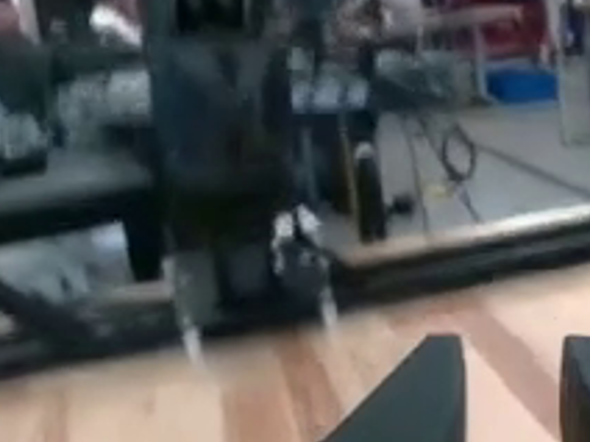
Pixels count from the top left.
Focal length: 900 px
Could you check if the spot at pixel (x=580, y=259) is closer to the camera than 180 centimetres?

Yes.

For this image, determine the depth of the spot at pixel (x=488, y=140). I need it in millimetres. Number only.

5495

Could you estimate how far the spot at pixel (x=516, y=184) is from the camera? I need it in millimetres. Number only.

4401

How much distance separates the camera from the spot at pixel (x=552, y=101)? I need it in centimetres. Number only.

571.5

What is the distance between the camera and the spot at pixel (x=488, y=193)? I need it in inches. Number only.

171.1

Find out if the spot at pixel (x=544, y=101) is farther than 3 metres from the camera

Yes.

